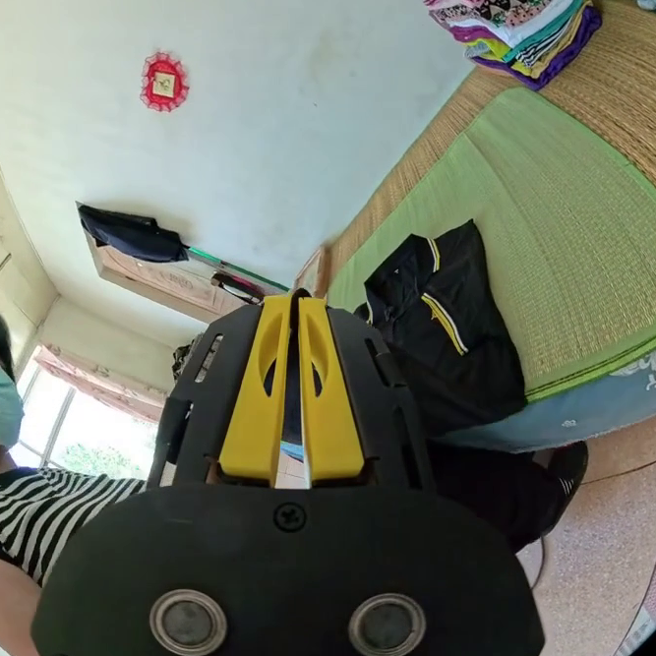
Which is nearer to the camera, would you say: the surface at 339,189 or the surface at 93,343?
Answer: surface at 339,189
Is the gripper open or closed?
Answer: The gripper is nearly closed, with only a narrow gap between its fingers.
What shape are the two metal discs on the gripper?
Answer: Round
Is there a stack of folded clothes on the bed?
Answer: Yes, there is
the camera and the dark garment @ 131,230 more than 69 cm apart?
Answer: Yes
